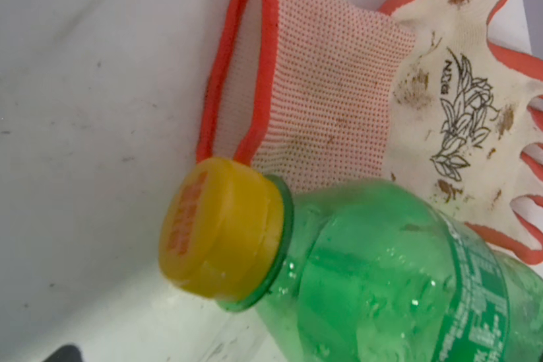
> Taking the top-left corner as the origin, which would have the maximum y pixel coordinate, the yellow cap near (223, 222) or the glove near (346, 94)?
the yellow cap
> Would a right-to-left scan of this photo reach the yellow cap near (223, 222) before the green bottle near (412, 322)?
no
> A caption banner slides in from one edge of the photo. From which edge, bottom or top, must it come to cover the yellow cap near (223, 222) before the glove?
bottom
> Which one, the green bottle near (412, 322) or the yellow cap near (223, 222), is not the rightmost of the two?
the yellow cap
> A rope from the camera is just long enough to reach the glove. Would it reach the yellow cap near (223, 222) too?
yes
